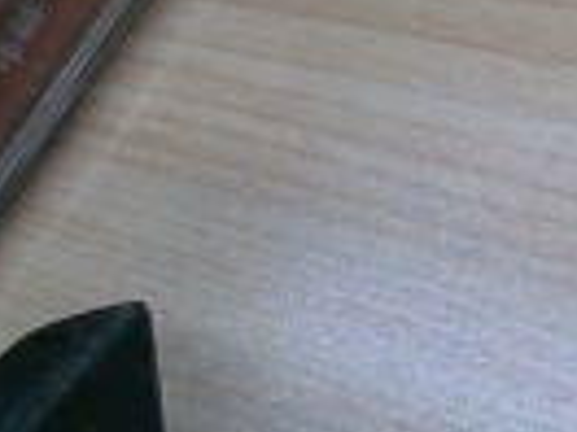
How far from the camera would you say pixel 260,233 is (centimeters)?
13.7 cm.
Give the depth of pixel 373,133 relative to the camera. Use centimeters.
14.4 cm.
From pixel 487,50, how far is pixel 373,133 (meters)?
0.023 m.
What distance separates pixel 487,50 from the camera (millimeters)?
148 mm.
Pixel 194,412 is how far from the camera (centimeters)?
12.5 cm.
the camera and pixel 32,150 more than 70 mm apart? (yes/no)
Yes.
